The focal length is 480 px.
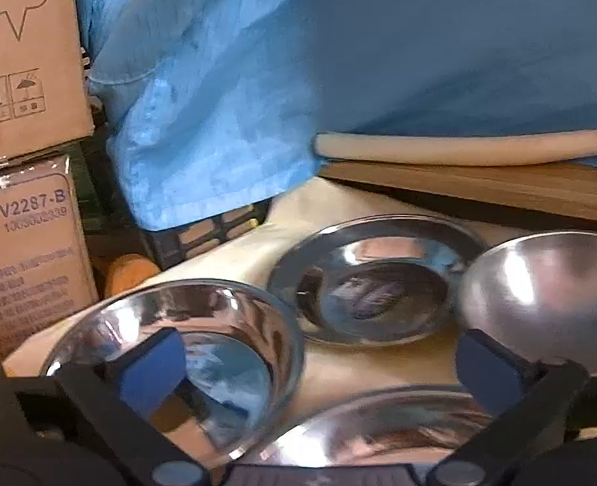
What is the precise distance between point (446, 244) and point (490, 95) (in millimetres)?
119

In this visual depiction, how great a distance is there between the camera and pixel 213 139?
369 millimetres

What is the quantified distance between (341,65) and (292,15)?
0.057 meters

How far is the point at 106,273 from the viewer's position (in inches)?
14.12

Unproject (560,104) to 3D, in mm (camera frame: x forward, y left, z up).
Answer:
(306, -193, 101)

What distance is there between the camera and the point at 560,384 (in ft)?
0.251

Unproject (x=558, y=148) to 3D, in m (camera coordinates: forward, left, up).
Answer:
(0.298, -0.183, 0.065)

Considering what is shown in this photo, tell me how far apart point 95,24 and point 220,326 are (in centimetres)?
22.4

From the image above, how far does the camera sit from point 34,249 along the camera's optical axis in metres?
0.315

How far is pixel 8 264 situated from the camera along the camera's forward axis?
30.2 cm

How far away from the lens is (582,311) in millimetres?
228

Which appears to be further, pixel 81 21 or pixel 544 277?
pixel 81 21

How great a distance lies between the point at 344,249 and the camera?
0.369 m

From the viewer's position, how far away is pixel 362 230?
38.0cm

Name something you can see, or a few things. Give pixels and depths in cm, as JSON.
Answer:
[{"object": "small steel plate", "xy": [372, 281], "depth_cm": 34.9}, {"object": "steel bowl", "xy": [573, 300], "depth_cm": 23.3}, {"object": "large steel plate", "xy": [210, 319], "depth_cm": 31.7}, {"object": "wooden board", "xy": [573, 196], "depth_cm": 26.9}, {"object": "pale rolling pin", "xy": [463, 147], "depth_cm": 33.1}]

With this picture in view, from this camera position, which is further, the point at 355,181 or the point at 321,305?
the point at 355,181

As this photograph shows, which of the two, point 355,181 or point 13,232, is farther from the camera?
point 355,181

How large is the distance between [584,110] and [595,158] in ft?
0.120
